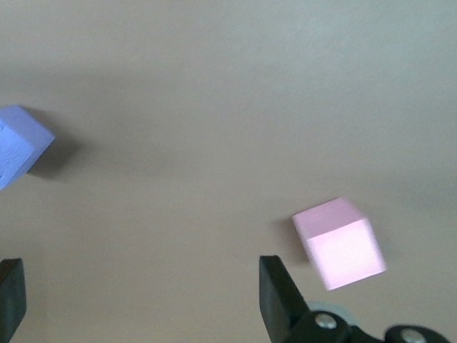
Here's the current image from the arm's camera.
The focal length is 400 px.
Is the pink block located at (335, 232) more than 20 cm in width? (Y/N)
N.

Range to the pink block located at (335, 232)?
About 39.9 cm.

